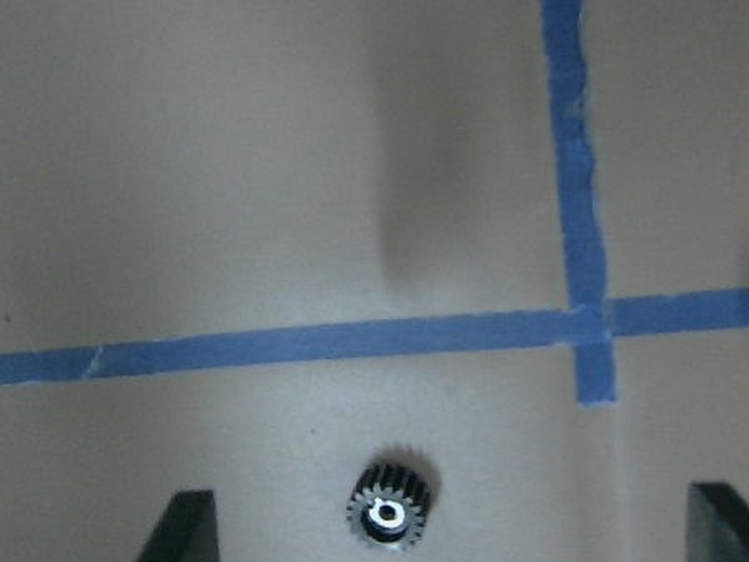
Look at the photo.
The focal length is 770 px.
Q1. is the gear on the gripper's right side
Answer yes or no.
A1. no

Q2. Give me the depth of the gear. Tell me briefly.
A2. That's 8.3 inches.

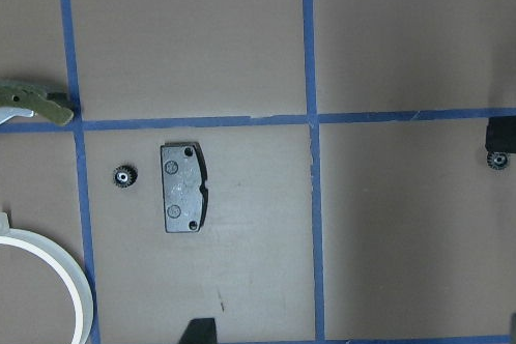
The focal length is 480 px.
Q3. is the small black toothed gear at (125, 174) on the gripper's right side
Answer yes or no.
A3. no

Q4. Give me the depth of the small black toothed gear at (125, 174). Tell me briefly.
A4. That's 19.0 inches.

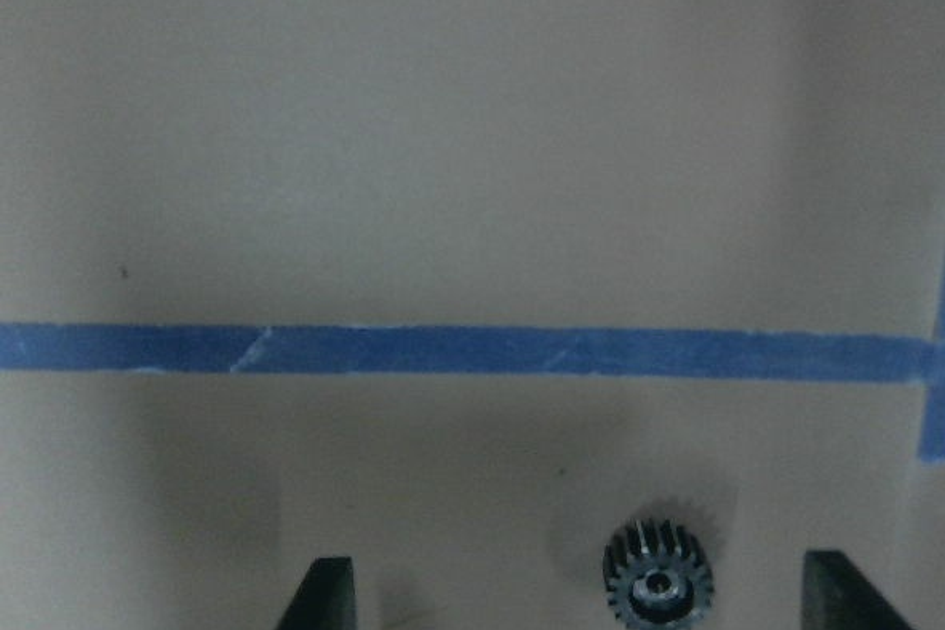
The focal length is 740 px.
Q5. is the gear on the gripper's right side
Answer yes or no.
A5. yes

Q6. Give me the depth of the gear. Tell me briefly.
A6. That's 6.1 inches.

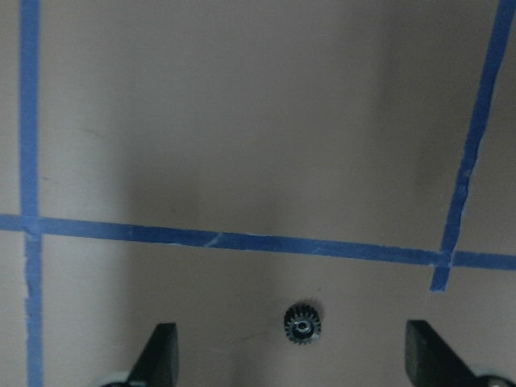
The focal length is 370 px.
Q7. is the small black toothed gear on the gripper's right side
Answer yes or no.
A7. yes

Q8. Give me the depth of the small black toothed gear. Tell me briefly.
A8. That's 8.8 inches.

